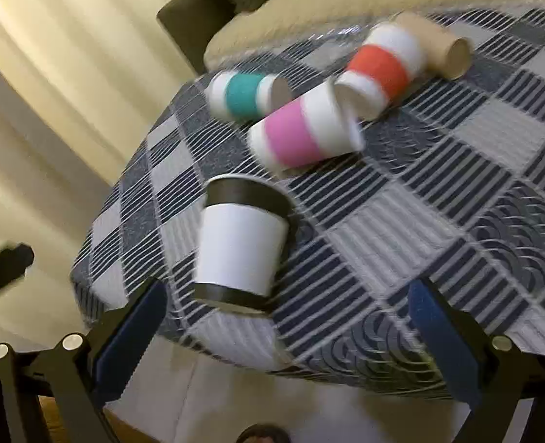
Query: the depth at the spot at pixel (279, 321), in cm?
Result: Approx. 21.7 cm.
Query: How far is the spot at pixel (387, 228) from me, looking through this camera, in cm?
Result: Approx. 21.4 cm.
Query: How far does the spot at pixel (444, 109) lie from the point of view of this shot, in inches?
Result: Approx. 9.7 in.
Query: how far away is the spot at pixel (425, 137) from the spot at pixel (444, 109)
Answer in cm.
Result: Approx. 4.6 cm.
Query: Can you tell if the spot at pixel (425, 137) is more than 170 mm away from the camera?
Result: Yes.
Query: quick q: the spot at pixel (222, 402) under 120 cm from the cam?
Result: Yes.
